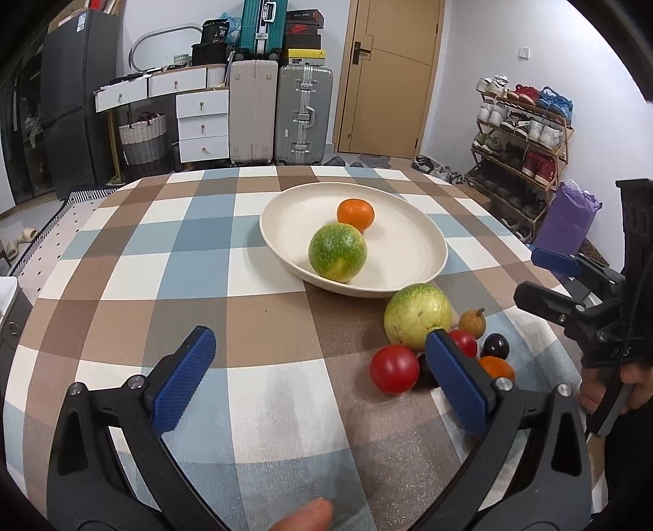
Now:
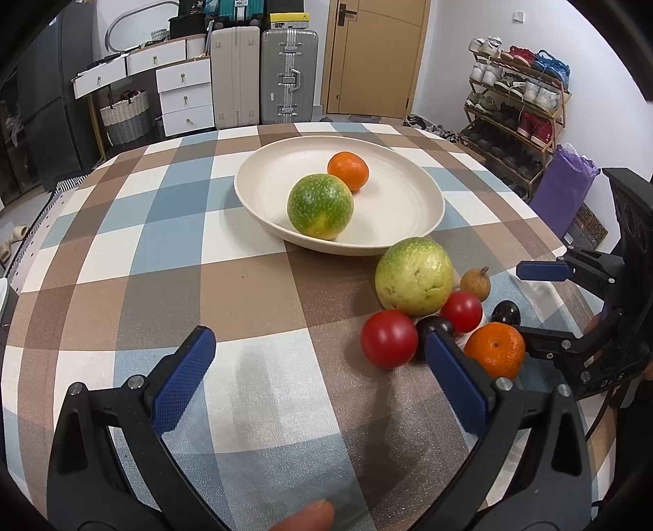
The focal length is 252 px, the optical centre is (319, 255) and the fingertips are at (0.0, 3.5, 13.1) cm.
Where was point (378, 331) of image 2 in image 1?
[385, 362]
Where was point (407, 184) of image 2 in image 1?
[413, 231]
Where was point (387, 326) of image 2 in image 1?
[393, 358]
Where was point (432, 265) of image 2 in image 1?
[433, 307]
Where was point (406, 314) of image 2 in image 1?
[410, 349]
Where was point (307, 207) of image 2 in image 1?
[327, 253]
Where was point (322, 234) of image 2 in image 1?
[339, 277]
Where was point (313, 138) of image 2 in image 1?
[330, 185]
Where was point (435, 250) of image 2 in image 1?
[436, 295]
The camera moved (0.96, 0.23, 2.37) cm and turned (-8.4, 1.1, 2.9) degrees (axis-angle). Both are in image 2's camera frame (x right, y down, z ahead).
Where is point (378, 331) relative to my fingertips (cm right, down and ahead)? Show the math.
Match in image 1: (385, 362)
Lens distortion: too large to triangulate
Depth by eye ≈ 12.0 cm
Right of the camera ≈ 3.0 cm
Down from the camera ≈ 3.8 cm
From the fingertips = (right, down, depth) - fingertips = (3.0, 3.8, 12.0) - (0.0, 3.5, 13.1) = (3.0, 0.3, -1.1) cm
Is that point where the fingertips would close? maybe
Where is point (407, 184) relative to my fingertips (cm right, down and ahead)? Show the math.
Match in image 1: (413, 231)
Lens distortion: small
With the camera's turn undone = (413, 231) rotated by (8.4, -1.1, -2.9) degrees = (408, 188)
Parallax in y = 188 - 184 = 4 px, too small to triangulate
Depth by eye ≈ 26.4 cm
Right of the camera ≈ 9.9 cm
Down from the camera ≈ -8.0 cm
From the fingertips = (right, down, depth) - fingertips = (9.9, -8.0, 26.4) - (0.0, 3.5, 13.1) = (9.9, -11.5, 13.3) cm
Is that point where the fingertips would close? no
